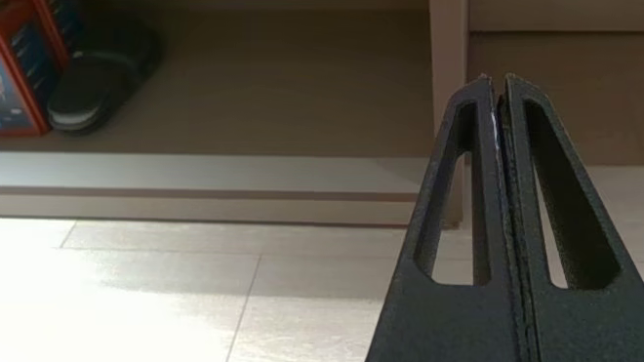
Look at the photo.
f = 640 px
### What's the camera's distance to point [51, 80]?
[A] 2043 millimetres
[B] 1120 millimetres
[B]

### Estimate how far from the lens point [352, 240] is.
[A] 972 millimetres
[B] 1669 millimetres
[A]

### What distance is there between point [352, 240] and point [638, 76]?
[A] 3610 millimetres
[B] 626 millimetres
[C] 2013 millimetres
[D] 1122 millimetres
[B]

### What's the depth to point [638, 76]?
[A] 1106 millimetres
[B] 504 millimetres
[A]

